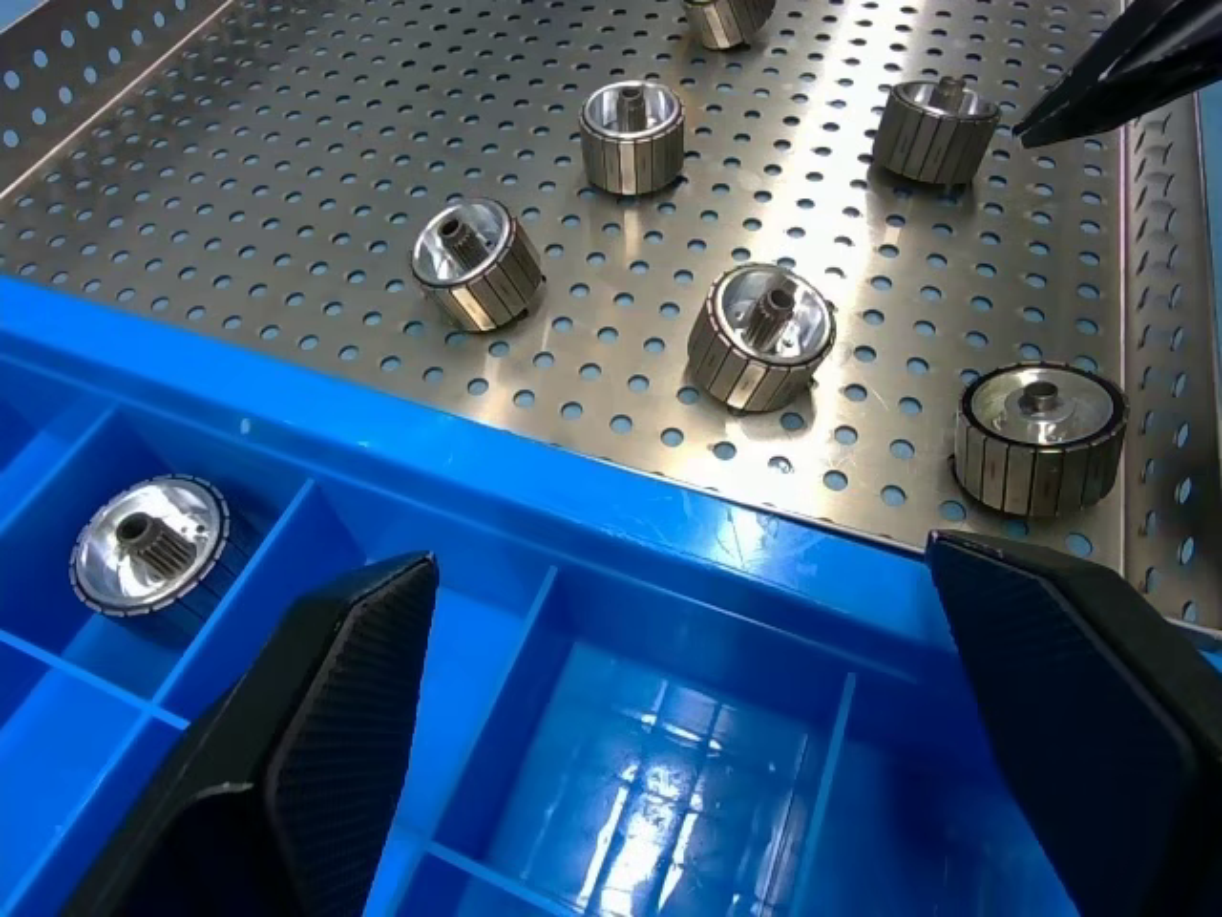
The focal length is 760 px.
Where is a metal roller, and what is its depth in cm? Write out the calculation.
Location: (1037, 425)
Edge pixels: (1041, 363), (1041, 514)
Apparent span = 514 - 363 = 151 px
Actual span ≈ 4.1 cm
Depth = focal length × actual span / apparent span = 760 × 4.1 / 151 = 20.6 cm
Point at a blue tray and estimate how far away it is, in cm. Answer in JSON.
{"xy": [697, 702], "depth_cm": 17.3}
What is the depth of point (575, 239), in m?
0.279
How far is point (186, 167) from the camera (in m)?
0.332
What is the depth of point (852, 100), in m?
0.319
